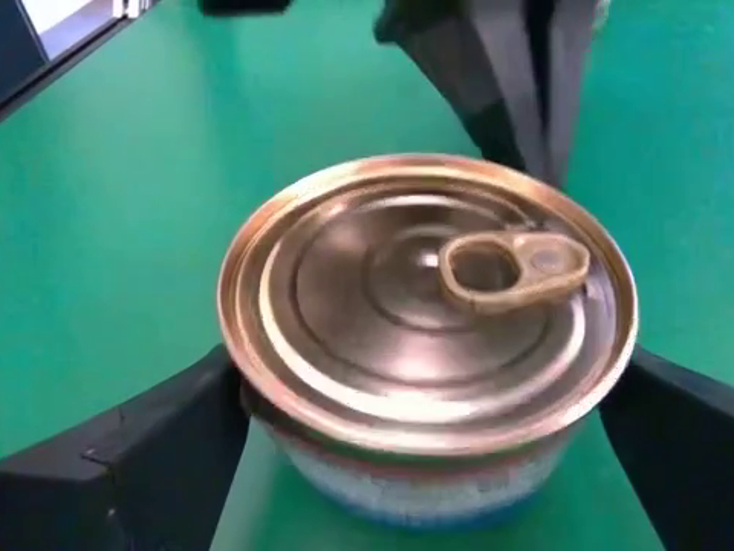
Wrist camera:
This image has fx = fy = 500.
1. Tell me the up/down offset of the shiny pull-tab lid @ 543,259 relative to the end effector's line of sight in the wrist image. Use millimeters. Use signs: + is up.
24
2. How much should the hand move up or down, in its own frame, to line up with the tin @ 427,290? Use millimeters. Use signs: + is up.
18
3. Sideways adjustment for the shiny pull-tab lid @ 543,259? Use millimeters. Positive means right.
23
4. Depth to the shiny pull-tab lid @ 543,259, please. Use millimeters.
99
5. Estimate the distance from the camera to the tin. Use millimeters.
99
